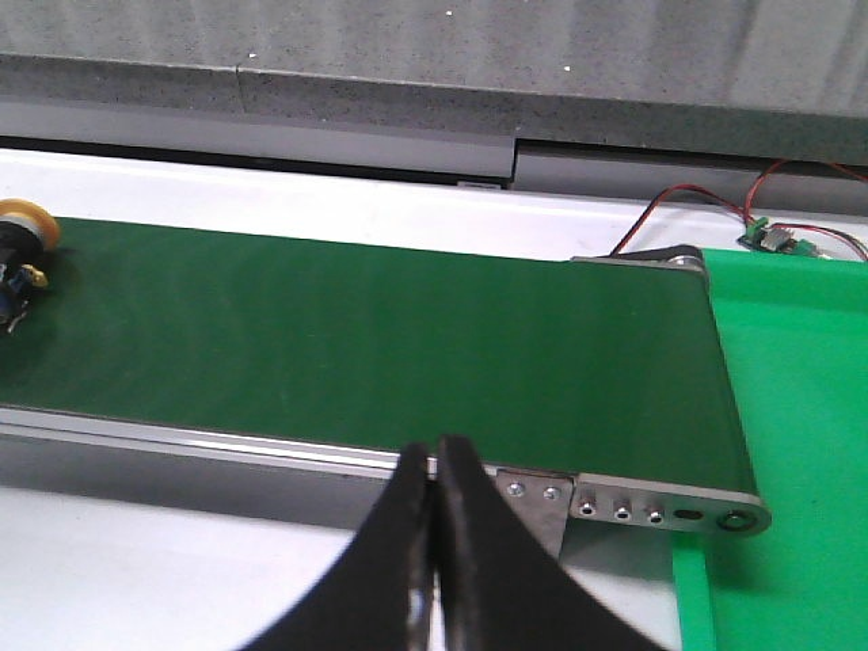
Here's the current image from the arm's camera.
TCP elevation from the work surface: 20.9 cm
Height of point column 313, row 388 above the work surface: 6.5 cm
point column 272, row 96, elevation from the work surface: 7.4 cm
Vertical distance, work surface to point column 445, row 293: 6.5 cm
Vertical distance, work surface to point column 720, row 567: 0.0 cm
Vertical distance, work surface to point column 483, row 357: 6.5 cm
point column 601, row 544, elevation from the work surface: 0.0 cm
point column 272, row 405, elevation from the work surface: 6.6 cm
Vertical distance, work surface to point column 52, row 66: 8.5 cm
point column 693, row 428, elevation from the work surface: 6.6 cm
